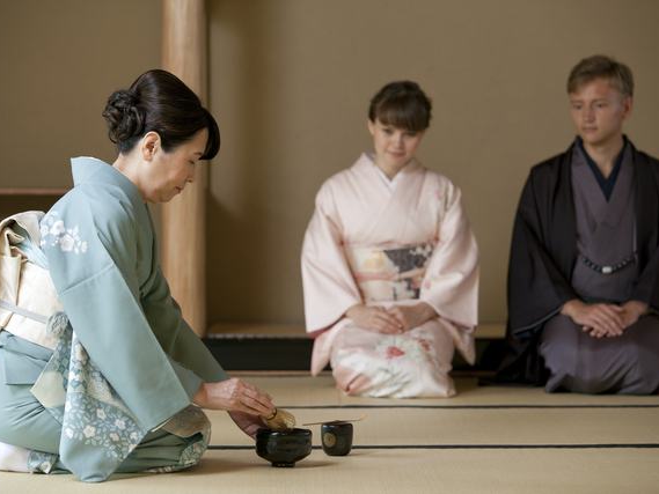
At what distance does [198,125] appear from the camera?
10.6 ft

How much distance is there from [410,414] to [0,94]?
3119 millimetres

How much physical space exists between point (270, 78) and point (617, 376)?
2.58 meters

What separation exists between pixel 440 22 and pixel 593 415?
2.78 m

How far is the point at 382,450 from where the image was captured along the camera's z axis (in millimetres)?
3606

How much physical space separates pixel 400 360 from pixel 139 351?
1.96 m

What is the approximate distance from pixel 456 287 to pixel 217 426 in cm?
154

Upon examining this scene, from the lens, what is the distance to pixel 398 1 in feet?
20.8

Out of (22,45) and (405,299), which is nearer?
(405,299)

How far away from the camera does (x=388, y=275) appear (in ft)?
17.0

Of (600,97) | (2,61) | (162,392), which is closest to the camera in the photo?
(162,392)

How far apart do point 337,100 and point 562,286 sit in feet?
6.17

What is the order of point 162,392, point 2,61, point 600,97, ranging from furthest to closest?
point 2,61 > point 600,97 > point 162,392

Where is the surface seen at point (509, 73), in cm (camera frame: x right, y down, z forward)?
(99, -96, 639)

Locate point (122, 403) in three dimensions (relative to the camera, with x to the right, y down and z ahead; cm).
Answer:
(-56, 42, 312)

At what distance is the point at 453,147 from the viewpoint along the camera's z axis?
21.0ft

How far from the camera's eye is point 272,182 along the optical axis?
6.40 meters

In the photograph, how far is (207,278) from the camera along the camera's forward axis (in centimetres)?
645

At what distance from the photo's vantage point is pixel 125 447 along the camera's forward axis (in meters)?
3.10

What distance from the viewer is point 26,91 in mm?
6194

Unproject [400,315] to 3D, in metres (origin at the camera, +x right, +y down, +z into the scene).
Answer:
(0.30, 0.29, 4.99)

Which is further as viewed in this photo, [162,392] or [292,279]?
[292,279]

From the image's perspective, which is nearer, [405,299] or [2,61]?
[405,299]
